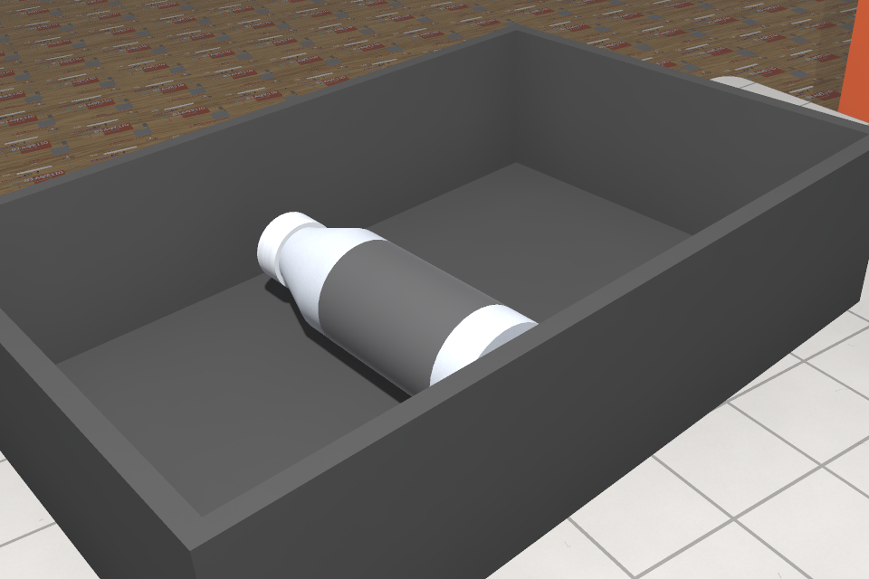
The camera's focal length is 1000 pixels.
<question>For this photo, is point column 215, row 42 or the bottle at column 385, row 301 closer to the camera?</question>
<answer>The bottle at column 385, row 301.</answer>
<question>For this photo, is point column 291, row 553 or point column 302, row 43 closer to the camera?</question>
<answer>Point column 291, row 553.</answer>
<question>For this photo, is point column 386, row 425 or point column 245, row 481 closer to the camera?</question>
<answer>Point column 386, row 425.</answer>
